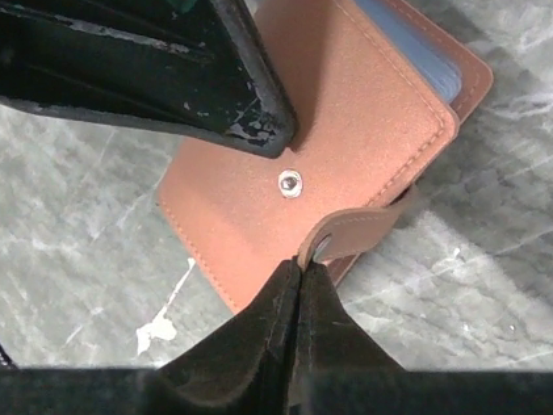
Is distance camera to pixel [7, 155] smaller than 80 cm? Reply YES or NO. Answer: YES
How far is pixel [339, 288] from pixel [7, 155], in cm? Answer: 20
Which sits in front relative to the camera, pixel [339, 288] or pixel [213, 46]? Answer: pixel [213, 46]
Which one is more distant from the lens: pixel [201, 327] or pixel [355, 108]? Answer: pixel [201, 327]
